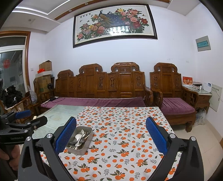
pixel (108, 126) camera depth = 0.62 metres.
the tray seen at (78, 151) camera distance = 0.35 metres.
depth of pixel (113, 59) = 1.54 metres.
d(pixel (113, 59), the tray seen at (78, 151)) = 1.54 metres.
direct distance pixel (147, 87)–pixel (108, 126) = 1.21 metres.
